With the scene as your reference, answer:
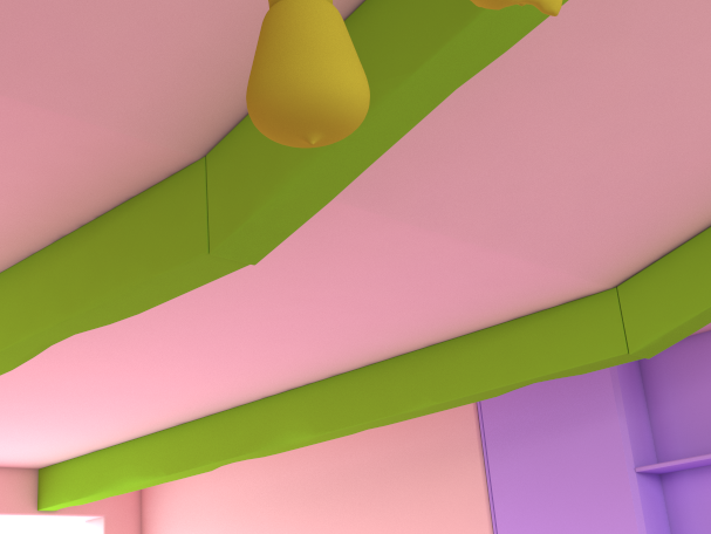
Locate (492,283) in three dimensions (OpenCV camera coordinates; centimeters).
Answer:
(51, 6, 391)

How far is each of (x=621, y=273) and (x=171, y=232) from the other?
6.50 ft

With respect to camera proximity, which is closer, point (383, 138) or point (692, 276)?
point (383, 138)

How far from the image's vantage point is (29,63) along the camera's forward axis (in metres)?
2.24

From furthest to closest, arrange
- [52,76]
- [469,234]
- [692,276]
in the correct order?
[692,276] > [469,234] > [52,76]

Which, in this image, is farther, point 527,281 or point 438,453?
point 438,453

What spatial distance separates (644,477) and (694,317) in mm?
1248

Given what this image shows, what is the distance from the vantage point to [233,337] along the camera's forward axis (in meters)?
4.30

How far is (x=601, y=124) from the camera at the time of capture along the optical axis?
3.06 metres

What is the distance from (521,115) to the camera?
2.91m

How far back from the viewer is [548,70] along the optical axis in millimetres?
2766

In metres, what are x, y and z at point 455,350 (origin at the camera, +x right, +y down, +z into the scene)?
(0.44, 0.37, 4.59)

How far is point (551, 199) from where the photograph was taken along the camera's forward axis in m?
3.36

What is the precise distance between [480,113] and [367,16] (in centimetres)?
63

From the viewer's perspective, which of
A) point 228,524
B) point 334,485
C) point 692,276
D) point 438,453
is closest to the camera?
point 692,276

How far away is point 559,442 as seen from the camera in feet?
16.5

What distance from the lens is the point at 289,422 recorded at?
5252 mm

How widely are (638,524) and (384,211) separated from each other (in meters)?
2.34

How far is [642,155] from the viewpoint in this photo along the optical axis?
10.8 feet

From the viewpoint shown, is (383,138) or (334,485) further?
(334,485)

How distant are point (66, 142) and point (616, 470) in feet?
10.5

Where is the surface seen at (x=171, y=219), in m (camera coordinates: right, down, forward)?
(-0.48, -0.12, 2.72)

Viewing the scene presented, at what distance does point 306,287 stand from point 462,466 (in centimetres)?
208
